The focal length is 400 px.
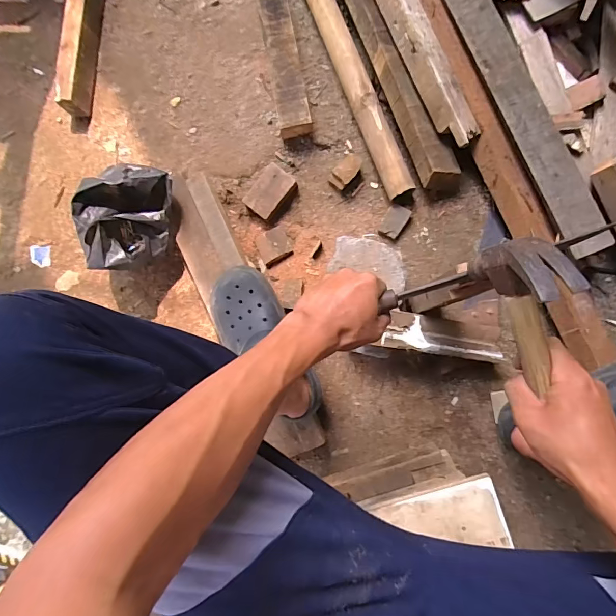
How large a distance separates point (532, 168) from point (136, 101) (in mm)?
754

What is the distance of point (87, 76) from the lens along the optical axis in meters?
0.798

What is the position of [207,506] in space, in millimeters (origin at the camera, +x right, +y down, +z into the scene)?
(-62, 123, 250)

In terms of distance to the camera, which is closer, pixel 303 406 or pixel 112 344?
pixel 112 344

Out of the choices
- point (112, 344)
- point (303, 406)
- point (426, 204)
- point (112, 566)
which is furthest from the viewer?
point (426, 204)

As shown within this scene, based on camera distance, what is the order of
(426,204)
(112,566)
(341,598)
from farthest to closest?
(426,204)
(341,598)
(112,566)

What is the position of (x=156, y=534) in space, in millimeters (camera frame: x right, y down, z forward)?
(-81, 121, 215)

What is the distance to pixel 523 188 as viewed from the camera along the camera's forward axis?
692 mm

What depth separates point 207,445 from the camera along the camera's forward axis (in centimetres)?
25.4

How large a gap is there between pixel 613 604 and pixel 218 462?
1.114ft

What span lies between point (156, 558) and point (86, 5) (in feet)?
3.227

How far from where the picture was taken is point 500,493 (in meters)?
0.727

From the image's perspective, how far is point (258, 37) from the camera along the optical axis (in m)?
0.793

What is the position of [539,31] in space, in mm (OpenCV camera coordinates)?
(399, -476, 696)

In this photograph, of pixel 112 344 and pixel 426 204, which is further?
pixel 426 204

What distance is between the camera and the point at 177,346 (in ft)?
1.254

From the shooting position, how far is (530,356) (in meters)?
0.355

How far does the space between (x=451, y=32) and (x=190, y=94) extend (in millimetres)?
500

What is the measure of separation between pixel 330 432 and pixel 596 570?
47.4cm

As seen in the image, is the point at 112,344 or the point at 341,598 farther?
the point at 341,598

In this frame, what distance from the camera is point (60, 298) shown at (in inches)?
11.38

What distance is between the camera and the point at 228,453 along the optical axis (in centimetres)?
26.5

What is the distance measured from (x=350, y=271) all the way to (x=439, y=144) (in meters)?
0.407
